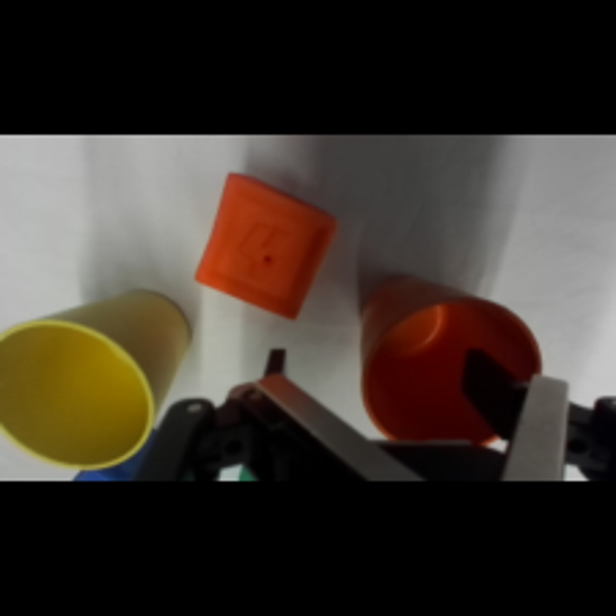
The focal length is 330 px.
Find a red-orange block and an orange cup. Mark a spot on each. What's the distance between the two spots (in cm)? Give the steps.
Red-orange block: at (265, 248), depth ≈ 16.0 cm
Orange cup: at (419, 339), depth ≈ 22.5 cm
Difference in the image plane ≈ 10.7 cm
Depth difference = 22.5 - 16.0 = 6.5 cm
Total distance = sqrt(difference in the image plane^2 + depth difference^2) = sqrt(10.7^2 + 6.5^2) = 12.5 cm
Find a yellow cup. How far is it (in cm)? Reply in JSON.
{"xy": [83, 389], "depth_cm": 20.0}
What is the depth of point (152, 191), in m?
0.20
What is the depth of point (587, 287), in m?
0.21
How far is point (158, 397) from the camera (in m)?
0.16
